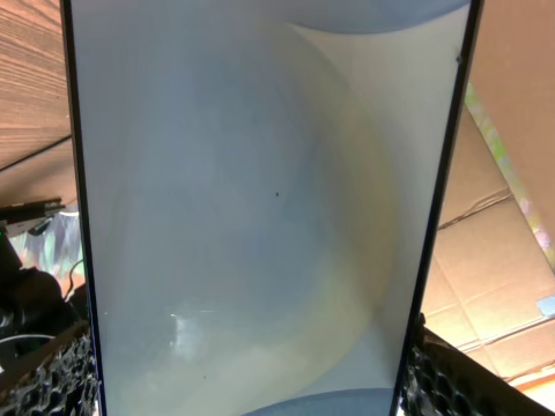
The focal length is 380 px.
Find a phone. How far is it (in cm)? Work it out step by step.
Location: (267, 109)
Edges: (80, 207), (439, 207)
Apparent size = 439 - 80 = 359 px
Actual size ≈ 7.5 cm
Distance from the camera = focal length × actual size / apparent size = 380 × 7.5 / 359 = 7.9 cm
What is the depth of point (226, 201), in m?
0.079
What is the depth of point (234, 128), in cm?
7.5
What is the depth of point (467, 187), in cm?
87.5
